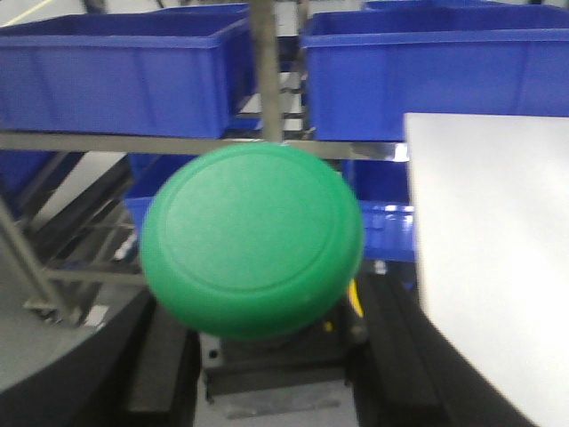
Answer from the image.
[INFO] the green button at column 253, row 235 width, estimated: 4.2 centimeters
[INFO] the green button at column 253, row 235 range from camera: 8.3 centimeters
